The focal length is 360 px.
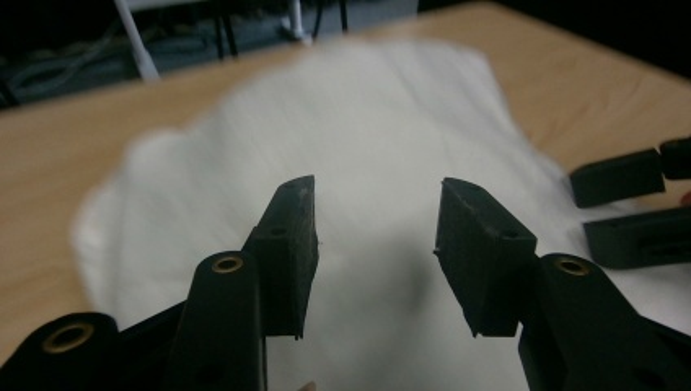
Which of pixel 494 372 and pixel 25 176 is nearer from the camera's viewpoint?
pixel 494 372

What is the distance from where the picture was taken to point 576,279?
0.224 feet

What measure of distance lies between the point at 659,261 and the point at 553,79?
0.890ft

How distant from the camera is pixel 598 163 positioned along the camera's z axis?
0.20m

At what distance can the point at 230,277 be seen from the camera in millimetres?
66

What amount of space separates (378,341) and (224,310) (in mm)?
127

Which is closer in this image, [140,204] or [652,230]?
[652,230]

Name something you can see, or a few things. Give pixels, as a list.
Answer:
- white cloth [343,163]

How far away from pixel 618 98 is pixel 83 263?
457 mm

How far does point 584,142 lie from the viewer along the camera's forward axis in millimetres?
291

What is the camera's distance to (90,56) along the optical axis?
5.522 feet

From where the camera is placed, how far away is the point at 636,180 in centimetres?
19.2

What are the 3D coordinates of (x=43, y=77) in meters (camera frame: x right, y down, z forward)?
(-1.330, -0.521, 1.543)

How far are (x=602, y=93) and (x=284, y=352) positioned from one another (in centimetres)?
37.8

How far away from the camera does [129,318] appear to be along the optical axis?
17.4 centimetres

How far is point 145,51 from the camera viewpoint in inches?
62.94

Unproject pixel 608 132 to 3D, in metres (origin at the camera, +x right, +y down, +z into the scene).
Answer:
(0.226, -0.054, 0.301)

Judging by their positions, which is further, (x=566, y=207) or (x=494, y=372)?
(x=566, y=207)
